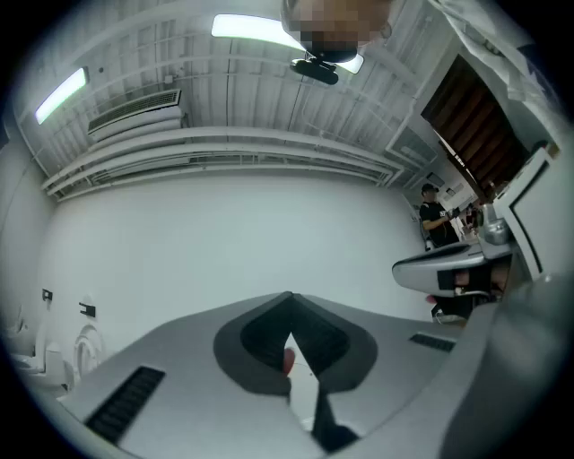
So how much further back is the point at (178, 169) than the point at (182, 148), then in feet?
0.5
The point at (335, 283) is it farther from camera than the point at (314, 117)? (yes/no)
no
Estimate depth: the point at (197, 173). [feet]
4.4
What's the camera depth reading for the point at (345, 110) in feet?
4.1
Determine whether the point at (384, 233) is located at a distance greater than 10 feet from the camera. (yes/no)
no
